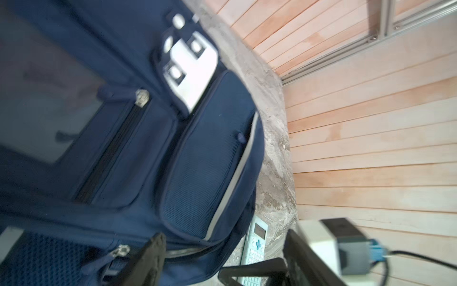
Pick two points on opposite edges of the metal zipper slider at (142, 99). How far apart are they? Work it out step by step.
True span ≈ 1.8 cm
Endpoints: (142, 89), (142, 107)
Span in pixels = 107 - 89 = 18 px
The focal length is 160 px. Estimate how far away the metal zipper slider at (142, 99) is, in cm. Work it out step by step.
Distance from the camera = focal length * true span / span in pixels = 160 * 1.8 / 18 = 16.0 cm
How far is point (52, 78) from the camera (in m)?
0.12
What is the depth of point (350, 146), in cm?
65.7
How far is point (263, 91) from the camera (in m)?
0.61
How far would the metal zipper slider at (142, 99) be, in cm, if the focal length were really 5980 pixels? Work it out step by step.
Distance from the camera = focal length * true span / span in pixels = 5980 * 1.8 / 18 = 598.0 cm
